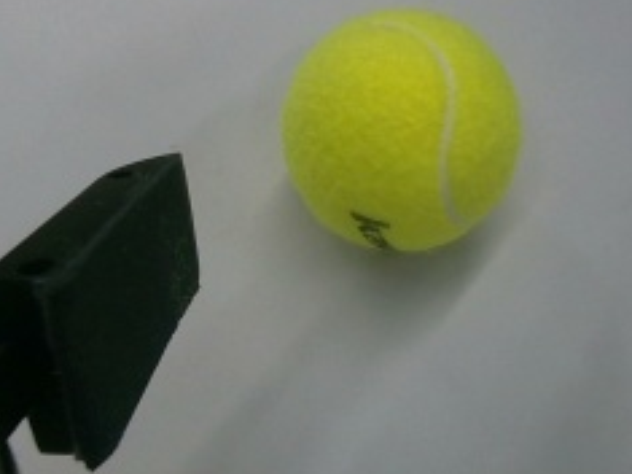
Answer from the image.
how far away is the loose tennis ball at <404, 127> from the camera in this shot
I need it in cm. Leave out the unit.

13.3

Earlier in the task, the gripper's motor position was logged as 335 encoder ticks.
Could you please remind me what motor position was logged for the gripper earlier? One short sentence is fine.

The gripper's motor position was logged as 335 encoder ticks.

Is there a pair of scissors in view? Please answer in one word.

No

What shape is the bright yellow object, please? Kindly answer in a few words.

Round, like a sphere

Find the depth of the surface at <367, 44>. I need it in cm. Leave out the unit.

14.0

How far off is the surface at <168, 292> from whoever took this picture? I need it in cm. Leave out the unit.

9.4

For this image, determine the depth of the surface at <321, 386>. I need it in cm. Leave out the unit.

16.4

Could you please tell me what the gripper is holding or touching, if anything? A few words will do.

Nothing at the moment

